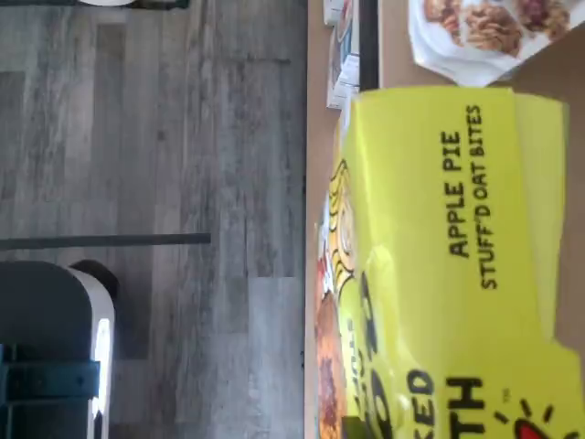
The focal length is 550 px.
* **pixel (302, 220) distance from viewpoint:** 102.0 cm.
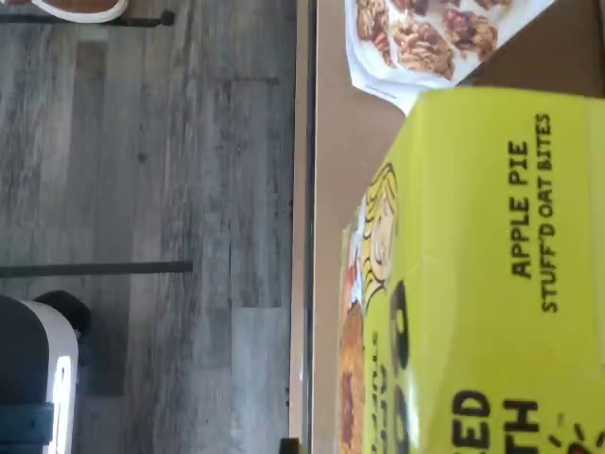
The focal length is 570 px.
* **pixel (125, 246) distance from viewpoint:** 98.2 cm.
